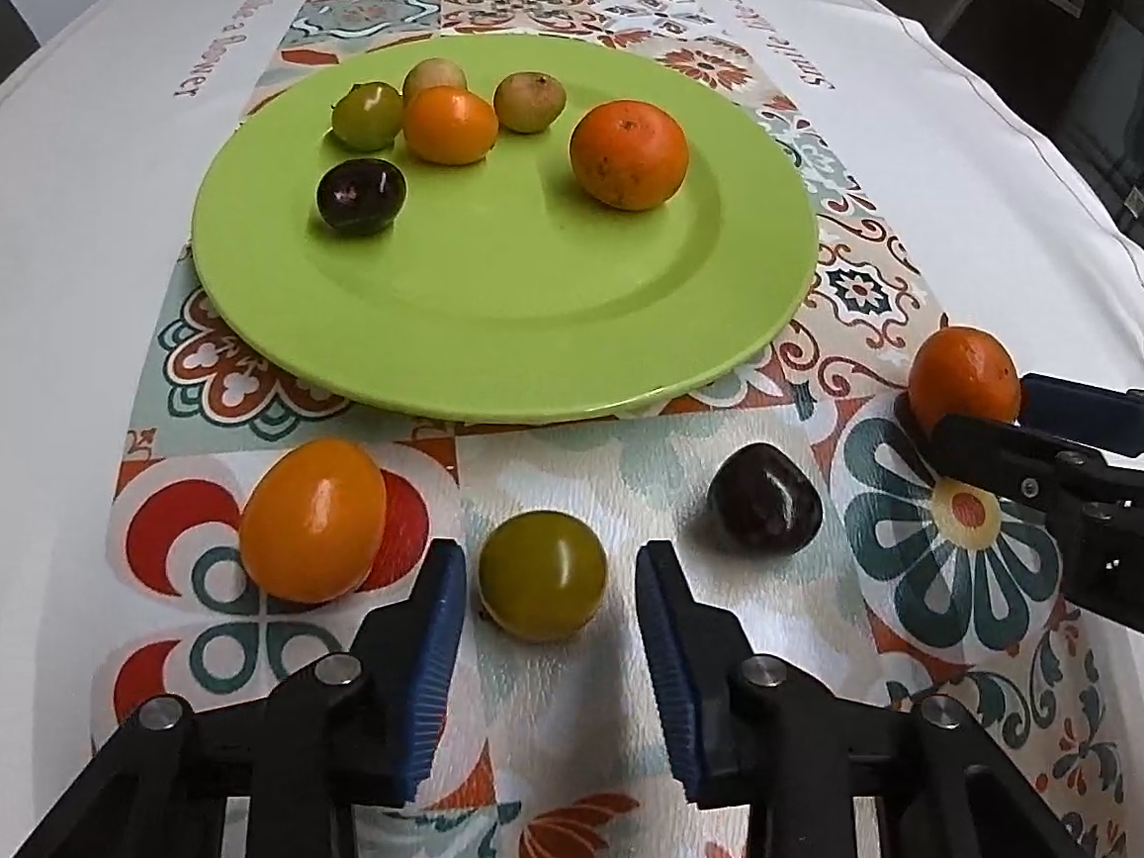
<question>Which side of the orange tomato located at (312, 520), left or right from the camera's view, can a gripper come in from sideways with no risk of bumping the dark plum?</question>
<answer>Left</answer>
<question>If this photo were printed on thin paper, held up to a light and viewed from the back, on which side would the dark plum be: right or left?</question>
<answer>Left</answer>
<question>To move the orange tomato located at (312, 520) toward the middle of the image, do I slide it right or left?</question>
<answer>Right</answer>
